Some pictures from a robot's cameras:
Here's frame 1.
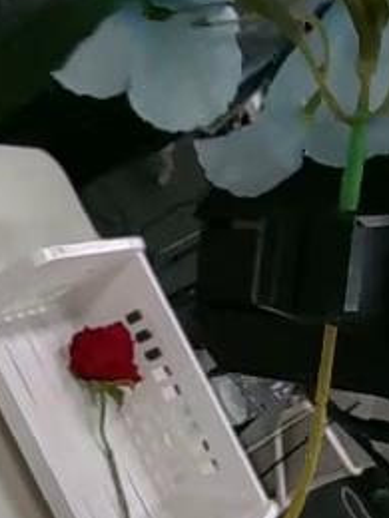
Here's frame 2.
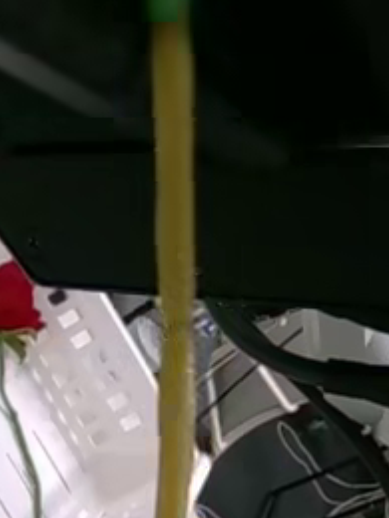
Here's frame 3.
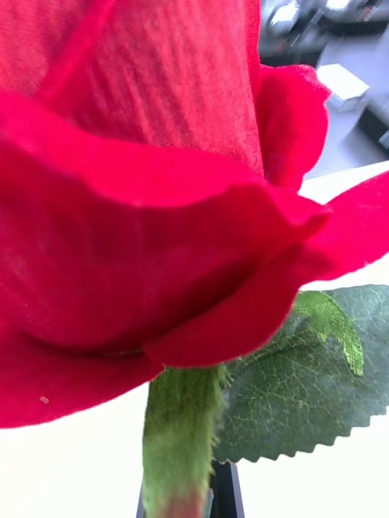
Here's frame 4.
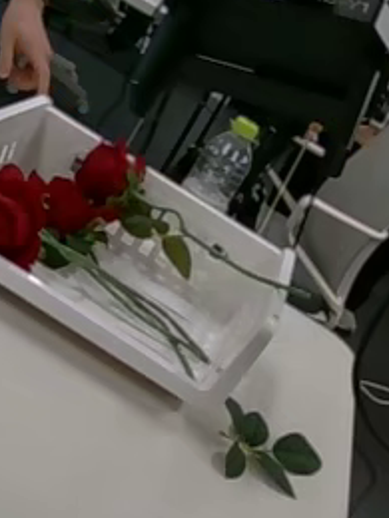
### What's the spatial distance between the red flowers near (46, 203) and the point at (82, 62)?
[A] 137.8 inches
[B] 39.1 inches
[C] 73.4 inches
A

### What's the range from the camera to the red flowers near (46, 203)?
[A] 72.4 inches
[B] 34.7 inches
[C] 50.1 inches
B

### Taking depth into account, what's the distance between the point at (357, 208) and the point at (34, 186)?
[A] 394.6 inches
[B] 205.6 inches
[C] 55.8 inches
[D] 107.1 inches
C

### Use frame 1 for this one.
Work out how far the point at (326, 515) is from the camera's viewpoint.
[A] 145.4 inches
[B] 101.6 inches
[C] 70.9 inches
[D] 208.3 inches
A

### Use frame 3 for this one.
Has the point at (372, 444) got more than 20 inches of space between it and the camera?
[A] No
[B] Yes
A

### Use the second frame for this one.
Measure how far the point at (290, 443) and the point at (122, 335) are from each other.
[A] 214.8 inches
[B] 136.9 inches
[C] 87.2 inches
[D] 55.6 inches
B

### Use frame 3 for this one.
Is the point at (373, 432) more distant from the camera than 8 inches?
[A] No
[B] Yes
B

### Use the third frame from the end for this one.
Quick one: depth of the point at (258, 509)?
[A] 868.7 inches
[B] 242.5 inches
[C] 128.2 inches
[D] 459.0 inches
C

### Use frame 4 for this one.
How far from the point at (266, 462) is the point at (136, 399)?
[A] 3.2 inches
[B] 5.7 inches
B

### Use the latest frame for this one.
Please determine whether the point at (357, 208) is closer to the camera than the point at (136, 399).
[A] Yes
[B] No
B

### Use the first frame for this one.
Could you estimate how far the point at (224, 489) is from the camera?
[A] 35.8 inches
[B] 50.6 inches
A

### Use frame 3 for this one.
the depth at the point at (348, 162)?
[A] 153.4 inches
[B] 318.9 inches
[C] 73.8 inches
C

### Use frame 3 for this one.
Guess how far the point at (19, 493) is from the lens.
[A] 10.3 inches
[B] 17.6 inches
A

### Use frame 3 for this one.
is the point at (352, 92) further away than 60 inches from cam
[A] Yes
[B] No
A

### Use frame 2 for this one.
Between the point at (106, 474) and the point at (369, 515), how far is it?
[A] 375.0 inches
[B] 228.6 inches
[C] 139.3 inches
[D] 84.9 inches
C

